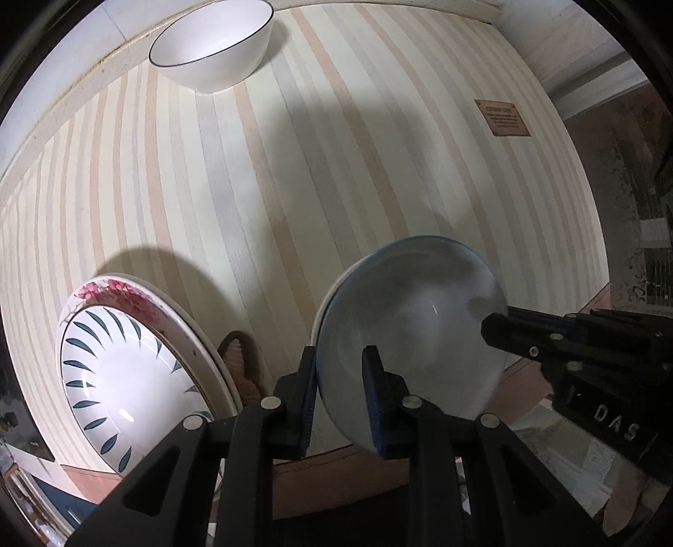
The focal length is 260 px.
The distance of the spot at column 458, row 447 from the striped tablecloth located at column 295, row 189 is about 181 mm.
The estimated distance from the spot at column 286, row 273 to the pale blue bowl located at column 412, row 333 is 95 mm.
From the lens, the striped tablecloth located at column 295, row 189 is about 179 mm away.
